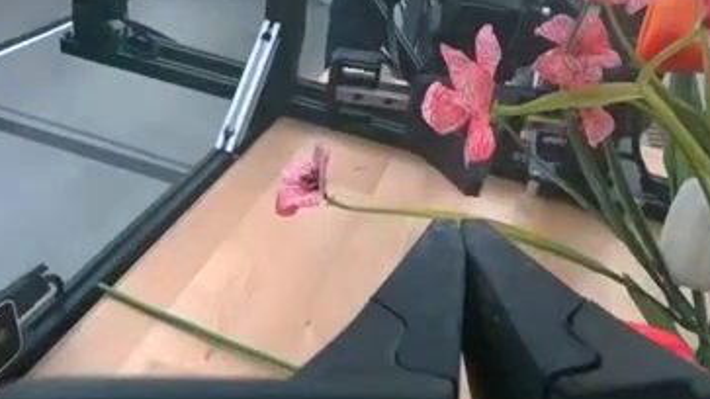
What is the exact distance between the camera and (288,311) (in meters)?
0.480

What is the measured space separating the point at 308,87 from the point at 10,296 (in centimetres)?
42.5

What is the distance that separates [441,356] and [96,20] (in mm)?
772

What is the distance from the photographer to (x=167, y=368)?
423 mm

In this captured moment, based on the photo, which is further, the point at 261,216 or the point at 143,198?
the point at 143,198

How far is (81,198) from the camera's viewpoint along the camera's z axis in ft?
5.922

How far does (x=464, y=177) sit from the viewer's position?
65.1cm

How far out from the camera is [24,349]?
0.403 meters

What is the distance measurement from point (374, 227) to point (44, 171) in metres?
1.593

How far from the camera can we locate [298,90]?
72.8cm

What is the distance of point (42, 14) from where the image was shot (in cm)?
274.7

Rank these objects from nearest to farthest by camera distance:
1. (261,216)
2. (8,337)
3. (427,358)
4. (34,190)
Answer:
1. (427,358)
2. (8,337)
3. (261,216)
4. (34,190)

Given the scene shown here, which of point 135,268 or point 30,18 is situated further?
point 30,18

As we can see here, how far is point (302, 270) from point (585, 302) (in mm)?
450

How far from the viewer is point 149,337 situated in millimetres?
442

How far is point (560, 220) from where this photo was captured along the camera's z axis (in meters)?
0.633

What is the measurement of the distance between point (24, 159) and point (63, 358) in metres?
1.700

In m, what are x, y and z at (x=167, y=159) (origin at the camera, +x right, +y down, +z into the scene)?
(-0.582, -0.128, 2.016)

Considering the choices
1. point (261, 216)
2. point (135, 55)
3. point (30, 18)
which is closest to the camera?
point (261, 216)

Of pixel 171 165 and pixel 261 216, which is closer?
pixel 261 216

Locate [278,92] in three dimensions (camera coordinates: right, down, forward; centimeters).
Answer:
(-8.3, -11.8, 70.3)

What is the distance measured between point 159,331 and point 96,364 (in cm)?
4.4

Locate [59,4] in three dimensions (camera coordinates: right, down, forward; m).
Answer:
(-1.326, -0.879, 2.876)
